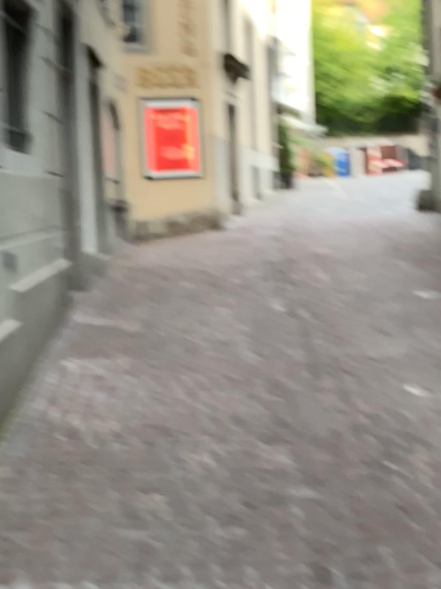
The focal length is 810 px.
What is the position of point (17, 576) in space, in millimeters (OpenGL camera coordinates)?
(-660, -912, -2722)

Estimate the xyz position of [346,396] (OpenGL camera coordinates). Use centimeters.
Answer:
(68, -55, -443)

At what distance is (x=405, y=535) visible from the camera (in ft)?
9.56

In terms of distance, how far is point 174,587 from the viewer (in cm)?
263

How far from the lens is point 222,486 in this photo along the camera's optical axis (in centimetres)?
338

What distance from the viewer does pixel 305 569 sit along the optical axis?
8.96 ft

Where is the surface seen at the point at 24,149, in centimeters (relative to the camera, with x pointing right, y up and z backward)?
(-119, 88, -487)

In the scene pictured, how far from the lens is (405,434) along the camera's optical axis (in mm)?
3849

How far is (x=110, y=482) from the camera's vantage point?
3.45 m

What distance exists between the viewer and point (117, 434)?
13.1 feet

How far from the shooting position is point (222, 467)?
11.7ft

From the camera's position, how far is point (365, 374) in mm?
4794
